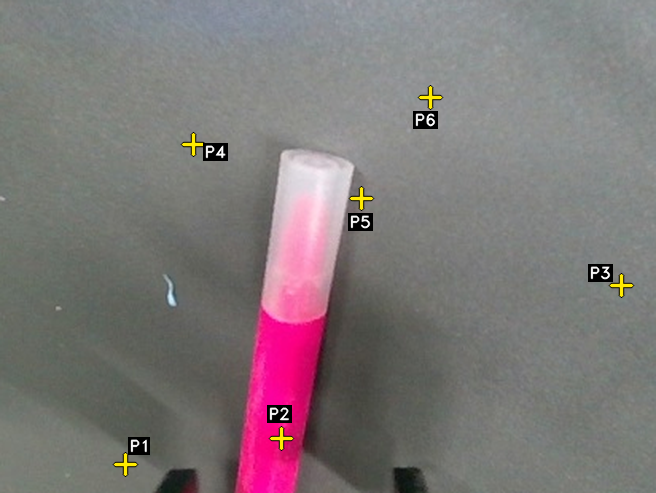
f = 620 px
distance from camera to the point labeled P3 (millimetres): 133
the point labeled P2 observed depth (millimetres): 150
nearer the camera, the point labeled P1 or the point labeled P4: point labeled P4
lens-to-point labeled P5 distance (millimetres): 138
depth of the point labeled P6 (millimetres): 128
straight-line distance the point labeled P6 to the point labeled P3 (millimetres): 58
